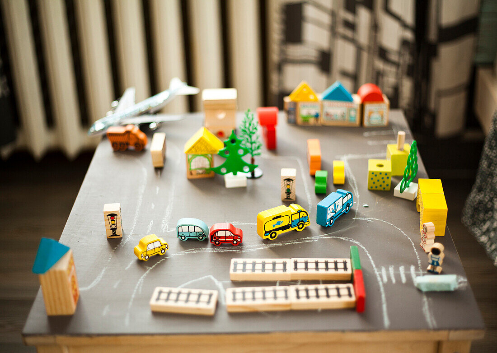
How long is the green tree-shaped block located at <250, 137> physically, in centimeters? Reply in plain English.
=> The object referred to as the green tree-shaped block located at <250, 137> is roughly 8.1 centimeters long.
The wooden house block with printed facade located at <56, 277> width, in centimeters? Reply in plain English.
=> The width across the wooden house block with printed facade located at <56, 277> works out to 3.2 centimeters.
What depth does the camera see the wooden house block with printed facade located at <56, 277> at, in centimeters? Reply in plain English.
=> By my estimate, the wooden house block with printed facade located at <56, 277> is 70.7 centimeters from the camera.
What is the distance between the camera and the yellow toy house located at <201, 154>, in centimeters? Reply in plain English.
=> The photo places the yellow toy house located at <201, 154> at a depth of 91.7 centimeters.
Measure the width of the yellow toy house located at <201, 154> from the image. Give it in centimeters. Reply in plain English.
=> To grasp the yellow toy house located at <201, 154>, the gripper must open about 3.4 centimeters.
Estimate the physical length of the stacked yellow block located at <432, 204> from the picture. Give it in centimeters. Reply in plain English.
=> The longest side of the stacked yellow block located at <432, 204> is approximately 5.9 centimeters.
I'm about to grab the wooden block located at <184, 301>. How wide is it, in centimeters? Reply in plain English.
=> From the image, the width of the wooden block located at <184, 301> is estimated at 2.3 centimeters.
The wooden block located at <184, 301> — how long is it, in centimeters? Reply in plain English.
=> The longest visible dimension of the wooden block located at <184, 301> is 6.0 centimeters.
